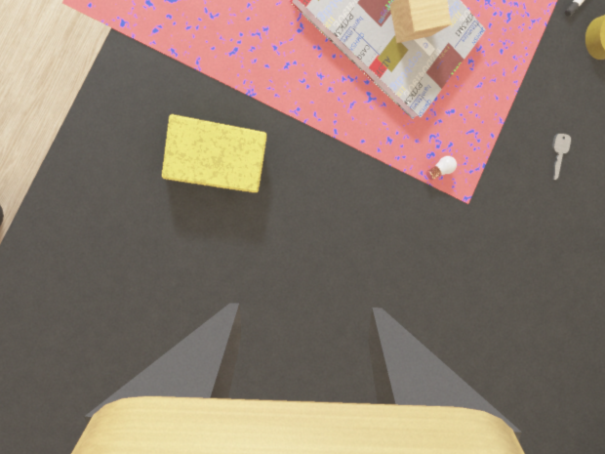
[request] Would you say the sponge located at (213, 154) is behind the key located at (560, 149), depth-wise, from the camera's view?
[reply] no
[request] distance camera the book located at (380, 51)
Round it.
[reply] 41 cm
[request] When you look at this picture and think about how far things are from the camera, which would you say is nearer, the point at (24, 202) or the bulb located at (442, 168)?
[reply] the point at (24, 202)
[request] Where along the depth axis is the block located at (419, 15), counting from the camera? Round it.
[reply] 38 cm
